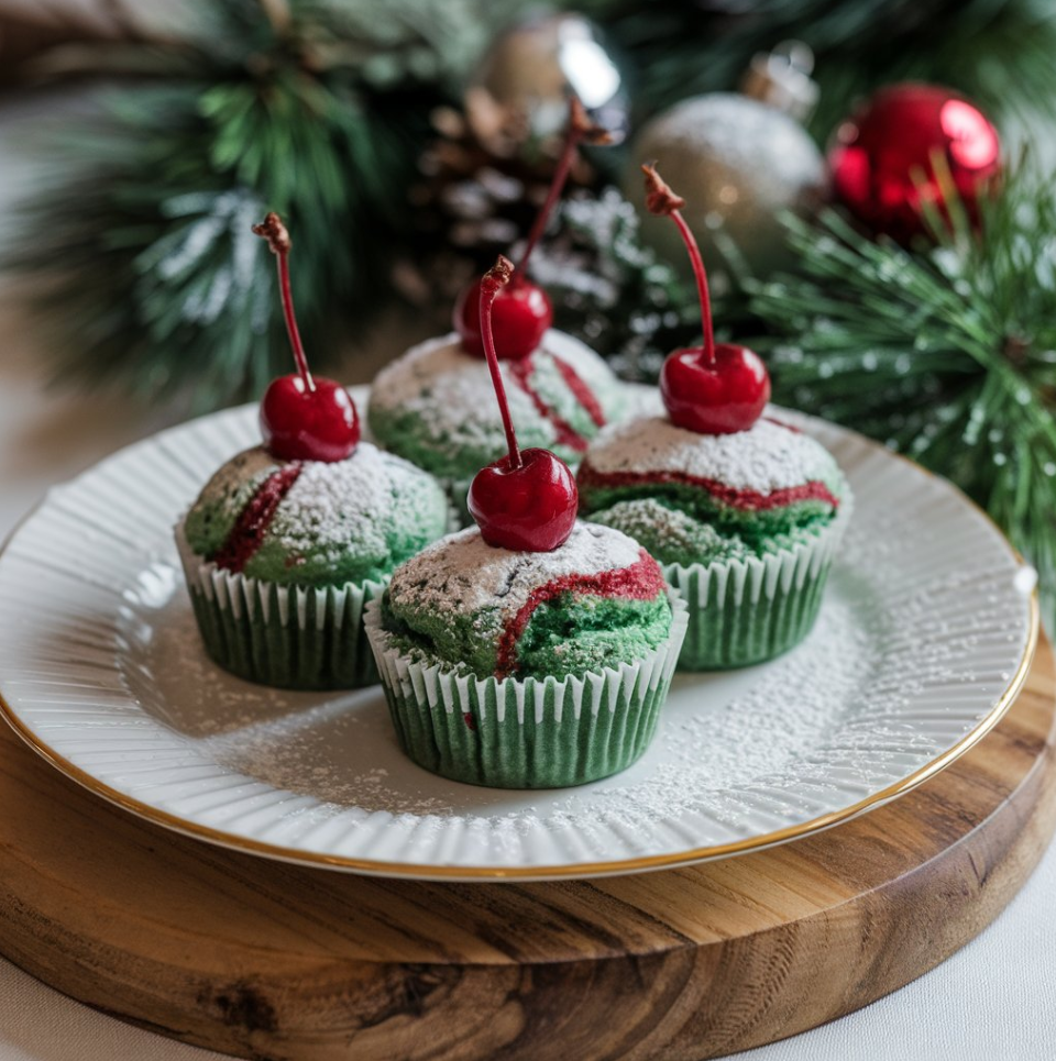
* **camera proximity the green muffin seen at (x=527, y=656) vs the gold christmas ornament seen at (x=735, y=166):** The green muffin
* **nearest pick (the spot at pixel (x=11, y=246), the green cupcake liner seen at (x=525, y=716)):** The green cupcake liner seen at (x=525, y=716)
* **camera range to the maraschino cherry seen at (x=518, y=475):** 451 millimetres
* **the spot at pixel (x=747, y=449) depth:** 504 millimetres
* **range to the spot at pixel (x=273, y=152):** 663 millimetres
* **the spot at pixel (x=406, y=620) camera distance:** 464 millimetres
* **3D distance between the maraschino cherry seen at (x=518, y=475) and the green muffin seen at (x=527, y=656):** 37 millimetres
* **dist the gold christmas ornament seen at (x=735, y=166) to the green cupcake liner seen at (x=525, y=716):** 221 millimetres
